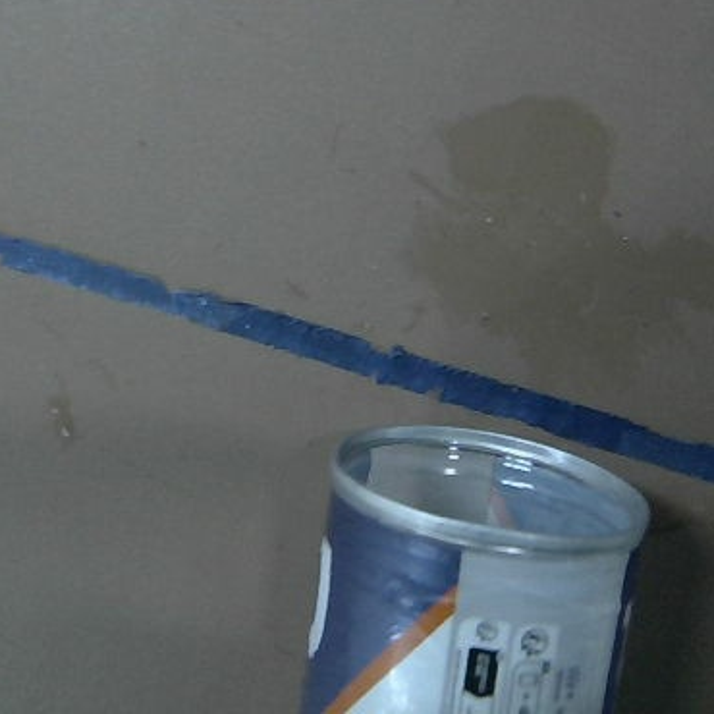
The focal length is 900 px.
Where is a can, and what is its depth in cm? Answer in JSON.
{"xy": [481, 549], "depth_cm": 18.2}
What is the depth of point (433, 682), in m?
0.184
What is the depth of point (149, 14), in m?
0.269
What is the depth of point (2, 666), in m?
0.286
